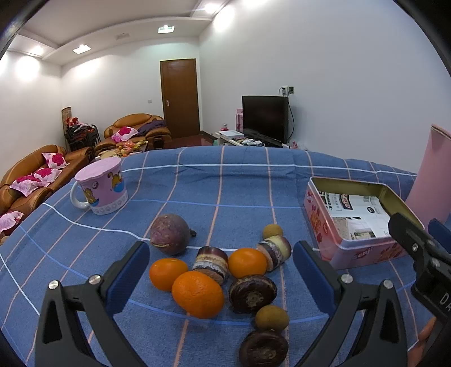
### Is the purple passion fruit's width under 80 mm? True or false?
True

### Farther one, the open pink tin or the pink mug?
It's the pink mug.

